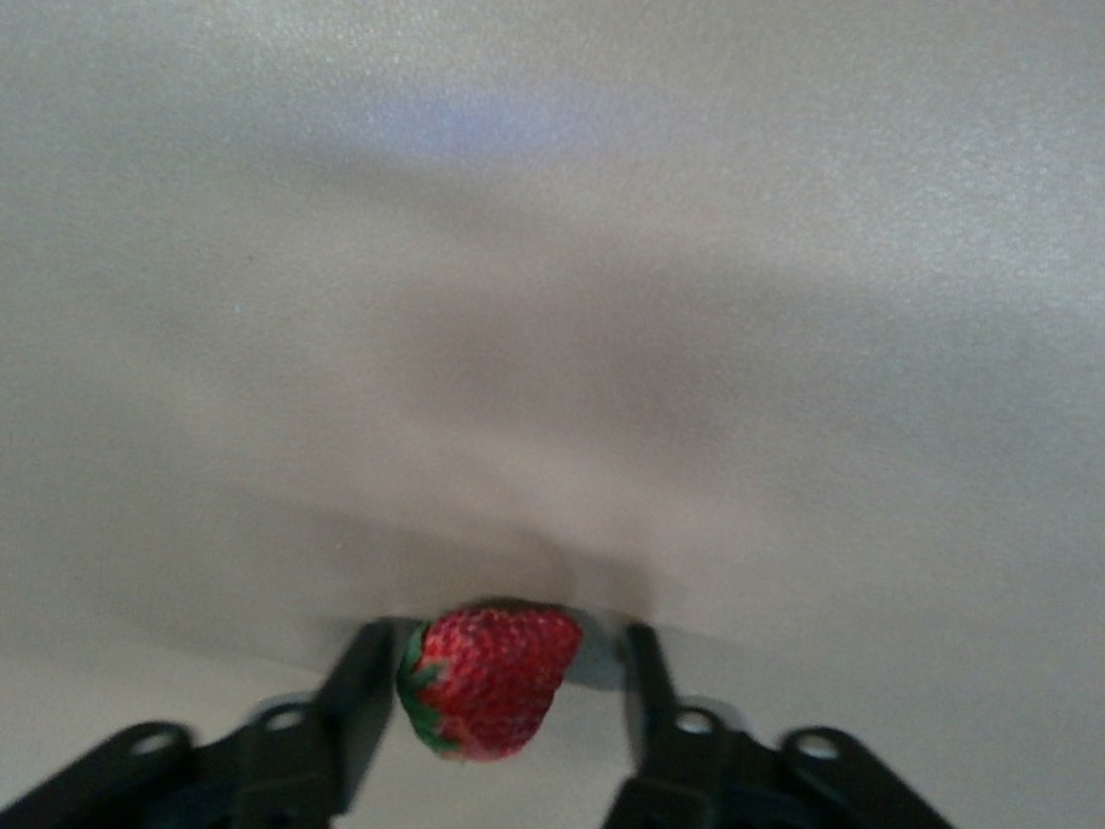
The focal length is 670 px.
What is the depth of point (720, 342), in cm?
13.0
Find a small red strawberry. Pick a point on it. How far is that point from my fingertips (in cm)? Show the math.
Where the fingertips would meet: at (512, 660), depth ≈ 16.4 cm
Small red strawberry: at (480, 672), depth ≈ 13.5 cm
Ahead = object depth - fingertip depth = 13.5 - 16.4 = -2.9 cm
Right of the fingertips ≈ -0.5 cm
Down from the fingertips ≈ -0.8 cm
Total distance = √(ahead² + right² + down²) = √((-2.9)² + (-0.5)² + (-0.8)²) = 3.0 cm
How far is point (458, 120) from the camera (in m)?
0.118
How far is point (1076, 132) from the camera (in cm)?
11.6
